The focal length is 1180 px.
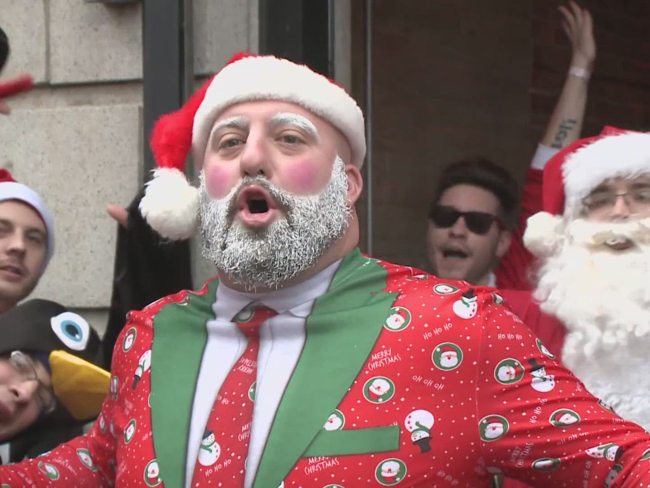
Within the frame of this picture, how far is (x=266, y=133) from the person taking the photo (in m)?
2.94

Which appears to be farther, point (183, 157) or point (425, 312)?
point (183, 157)

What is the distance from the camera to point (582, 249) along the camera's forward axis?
160 inches

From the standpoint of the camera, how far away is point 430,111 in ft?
19.7

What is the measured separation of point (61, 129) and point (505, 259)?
1994 millimetres

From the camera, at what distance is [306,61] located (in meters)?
4.61

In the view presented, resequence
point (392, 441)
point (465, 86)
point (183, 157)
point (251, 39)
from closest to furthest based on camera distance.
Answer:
point (392, 441), point (183, 157), point (251, 39), point (465, 86)

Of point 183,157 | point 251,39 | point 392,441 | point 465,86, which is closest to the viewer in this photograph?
point 392,441

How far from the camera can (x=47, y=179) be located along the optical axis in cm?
502

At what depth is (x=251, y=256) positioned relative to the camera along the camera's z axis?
282 cm

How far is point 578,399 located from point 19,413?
1.70 metres

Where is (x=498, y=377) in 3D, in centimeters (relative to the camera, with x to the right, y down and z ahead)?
(38, 30, 260)

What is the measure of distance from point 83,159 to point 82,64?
399mm

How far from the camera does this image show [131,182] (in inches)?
192

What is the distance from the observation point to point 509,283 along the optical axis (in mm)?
5135

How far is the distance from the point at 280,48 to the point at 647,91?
12.2 feet

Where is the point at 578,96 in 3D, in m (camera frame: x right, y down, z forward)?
(1.15, -0.67, 5.31)

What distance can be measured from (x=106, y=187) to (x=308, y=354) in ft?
7.83

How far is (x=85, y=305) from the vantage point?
495 cm

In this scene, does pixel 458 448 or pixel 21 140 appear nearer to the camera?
pixel 458 448

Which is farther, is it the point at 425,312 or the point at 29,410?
the point at 29,410

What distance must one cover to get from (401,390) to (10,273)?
79.9 inches

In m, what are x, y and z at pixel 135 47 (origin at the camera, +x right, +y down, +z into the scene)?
(-0.78, -0.81, 4.87)
